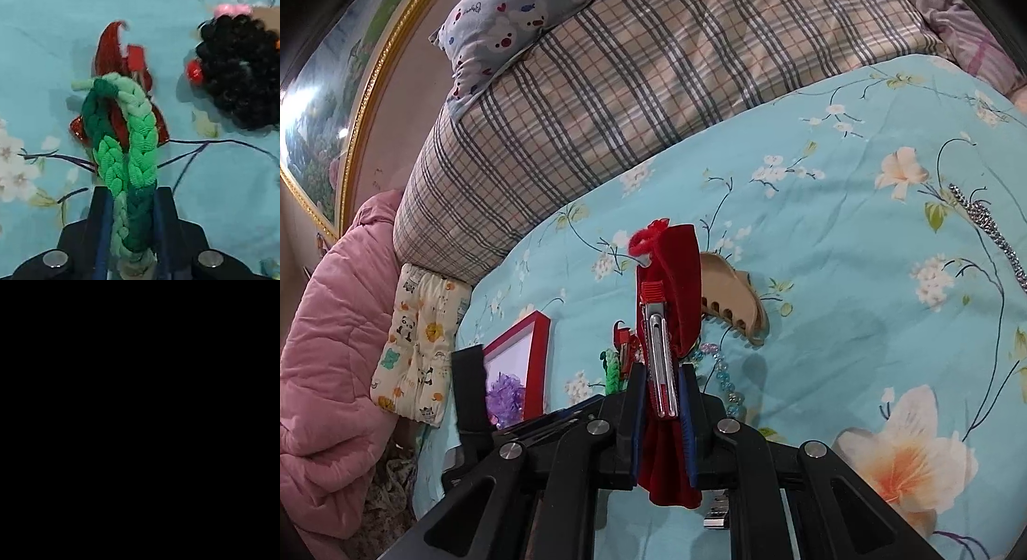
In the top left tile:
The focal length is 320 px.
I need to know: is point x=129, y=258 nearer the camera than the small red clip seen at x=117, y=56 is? yes
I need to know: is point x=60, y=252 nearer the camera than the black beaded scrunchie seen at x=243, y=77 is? yes
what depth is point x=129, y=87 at 13.2 cm
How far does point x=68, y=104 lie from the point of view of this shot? 15.2 cm
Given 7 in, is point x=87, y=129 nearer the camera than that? yes
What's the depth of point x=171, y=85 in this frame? 17.5 cm
